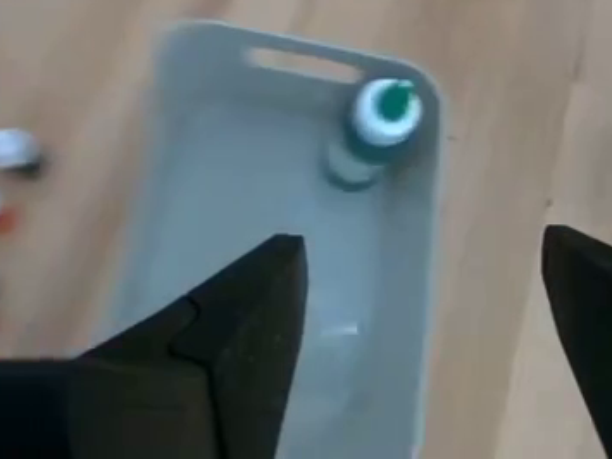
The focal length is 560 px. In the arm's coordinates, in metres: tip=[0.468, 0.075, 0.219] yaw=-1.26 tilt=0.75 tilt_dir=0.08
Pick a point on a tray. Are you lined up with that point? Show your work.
Tray: pixel (190, 252)
Spot straight below the gripper: (311, 323)
Gap right in the picture ≈ -0.069 m
Gap up in the picture ≈ 0.035 m
Picture right, in the arm's axes = (cos(yaw), sin(yaw)) = (cos(-1.26), sin(-1.26)) = (0.306, -0.952)
Picture up, in the arm's axes = (-sin(yaw), cos(yaw)) = (0.952, 0.306)
Move = gap right * picture right + gap up * picture up = -0.069 * (0.306, -0.952) + 0.035 * (0.952, 0.306) = (0.012, 0.076) m
New position = tip + move = (0.468, 0.075) + (0.012, 0.076) = (0.480, 0.151) m
Length of the move = sqrt(0.012^2 + 0.076^2) = 0.077 m
Lined up (within 0.02 m)? 0.077 >= 0.02, so no
